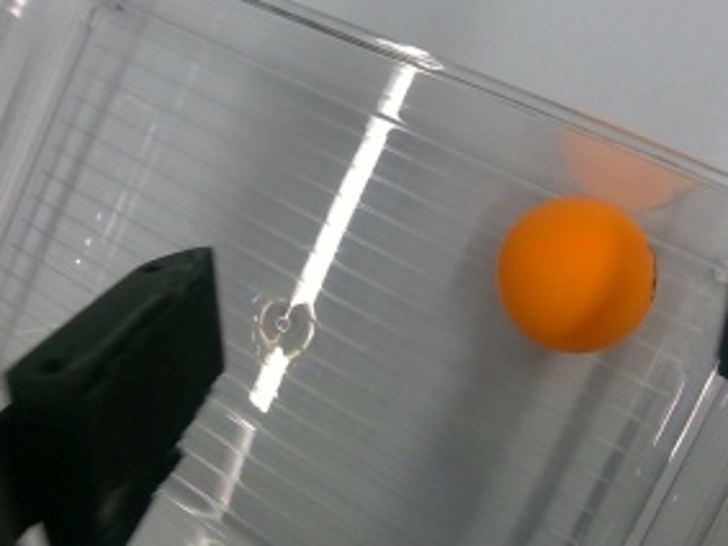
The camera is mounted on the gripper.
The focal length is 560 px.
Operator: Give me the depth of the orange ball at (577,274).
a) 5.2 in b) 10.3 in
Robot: a)
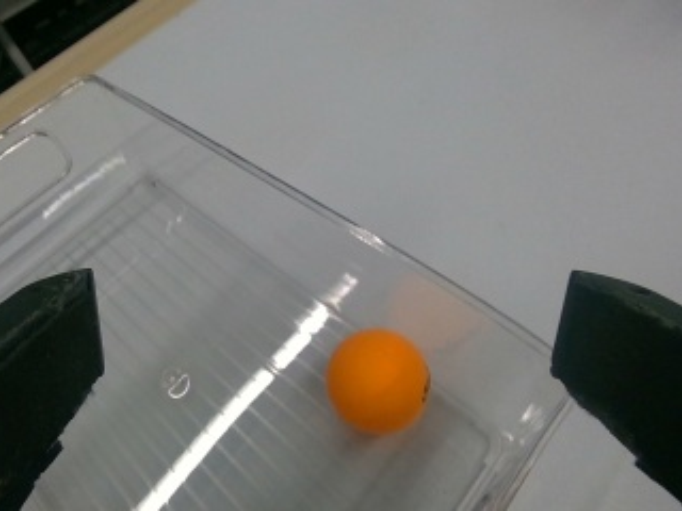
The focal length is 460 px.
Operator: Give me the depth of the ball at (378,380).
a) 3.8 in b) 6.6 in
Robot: b)
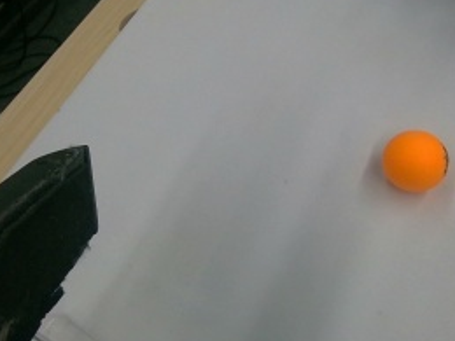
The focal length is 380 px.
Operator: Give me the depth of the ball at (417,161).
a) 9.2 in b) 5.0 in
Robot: a)
